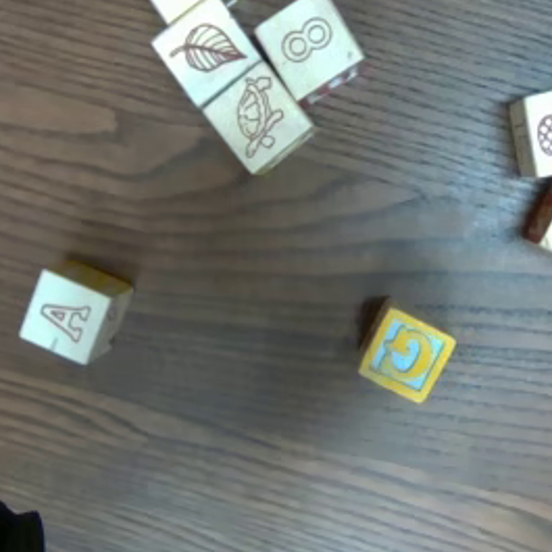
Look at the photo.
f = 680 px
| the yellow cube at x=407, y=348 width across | 3.0 cm. |
